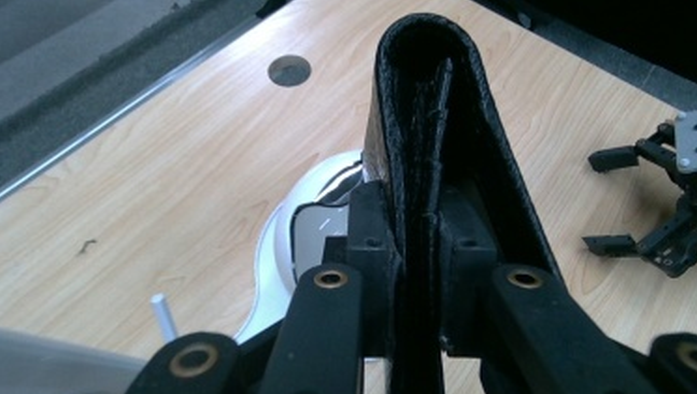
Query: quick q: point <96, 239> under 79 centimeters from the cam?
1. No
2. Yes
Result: 2. Yes
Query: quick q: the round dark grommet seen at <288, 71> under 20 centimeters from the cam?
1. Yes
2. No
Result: 2. No
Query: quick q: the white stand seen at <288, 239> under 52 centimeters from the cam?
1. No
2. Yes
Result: 2. Yes
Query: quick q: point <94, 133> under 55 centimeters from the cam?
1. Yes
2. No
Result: 2. No
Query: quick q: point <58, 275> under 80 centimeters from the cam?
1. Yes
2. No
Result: 1. Yes
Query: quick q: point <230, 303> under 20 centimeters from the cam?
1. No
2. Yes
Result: 1. No
